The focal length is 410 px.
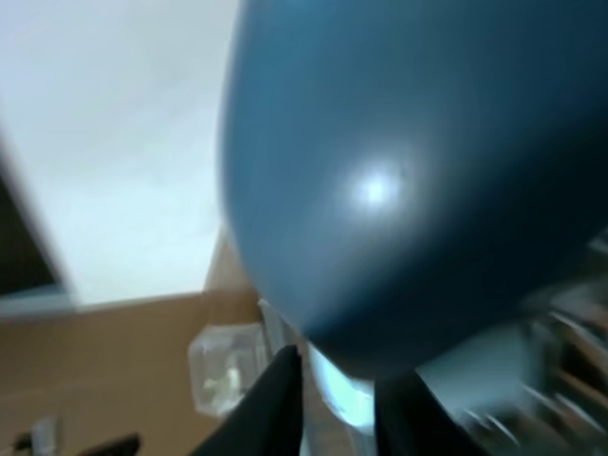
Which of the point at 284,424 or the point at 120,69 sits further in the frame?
the point at 120,69

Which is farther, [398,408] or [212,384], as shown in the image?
[212,384]

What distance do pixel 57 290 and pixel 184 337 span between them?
1.194 feet

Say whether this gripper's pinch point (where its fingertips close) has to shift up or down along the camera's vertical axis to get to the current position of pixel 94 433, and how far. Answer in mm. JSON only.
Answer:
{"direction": "down", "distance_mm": 496}

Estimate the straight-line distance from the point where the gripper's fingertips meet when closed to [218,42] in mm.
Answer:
533

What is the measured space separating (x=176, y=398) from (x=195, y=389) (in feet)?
1.215

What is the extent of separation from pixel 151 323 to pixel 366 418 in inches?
47.48

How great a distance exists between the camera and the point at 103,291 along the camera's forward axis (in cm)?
114.9

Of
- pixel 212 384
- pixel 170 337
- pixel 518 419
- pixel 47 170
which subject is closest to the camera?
pixel 518 419

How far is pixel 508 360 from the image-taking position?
0.193m

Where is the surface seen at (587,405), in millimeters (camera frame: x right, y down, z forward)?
(124, 78, 172)

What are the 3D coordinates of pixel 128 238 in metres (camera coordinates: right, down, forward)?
(-0.382, 0.023, 0.921)

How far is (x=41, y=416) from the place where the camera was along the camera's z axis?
3.529ft

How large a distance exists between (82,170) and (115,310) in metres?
0.684

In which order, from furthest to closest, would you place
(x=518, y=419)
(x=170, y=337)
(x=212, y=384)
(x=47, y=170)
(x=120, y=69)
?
(x=170, y=337)
(x=212, y=384)
(x=47, y=170)
(x=120, y=69)
(x=518, y=419)

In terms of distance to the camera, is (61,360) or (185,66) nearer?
(185,66)

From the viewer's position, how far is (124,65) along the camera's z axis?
534 millimetres

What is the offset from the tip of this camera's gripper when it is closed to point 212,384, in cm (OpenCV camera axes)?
(-16.8, 24.5, 64.9)

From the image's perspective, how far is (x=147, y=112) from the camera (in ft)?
2.011

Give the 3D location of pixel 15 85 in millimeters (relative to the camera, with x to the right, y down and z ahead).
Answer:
(-357, -177, 528)

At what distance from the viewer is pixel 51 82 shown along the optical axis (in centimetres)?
53.4

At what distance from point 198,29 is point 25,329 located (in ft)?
3.440

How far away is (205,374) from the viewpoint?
0.881m

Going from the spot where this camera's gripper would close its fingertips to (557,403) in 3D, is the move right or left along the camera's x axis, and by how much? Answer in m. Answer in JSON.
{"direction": "right", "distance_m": 0.113}

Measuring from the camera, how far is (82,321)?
3.990 feet

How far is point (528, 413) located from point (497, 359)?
0.113 ft

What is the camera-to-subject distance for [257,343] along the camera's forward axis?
64.8 cm
